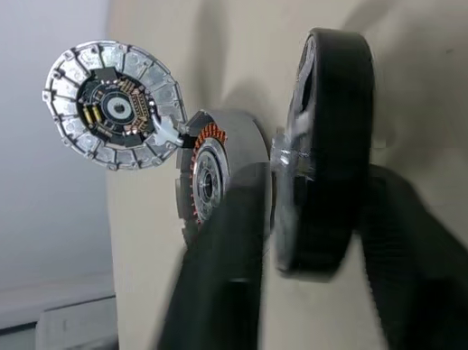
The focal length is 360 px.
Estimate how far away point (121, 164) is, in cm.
25.0
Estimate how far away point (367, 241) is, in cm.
8.0
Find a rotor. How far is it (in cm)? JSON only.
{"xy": [329, 143], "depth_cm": 7.3}
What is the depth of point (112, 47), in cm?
21.3
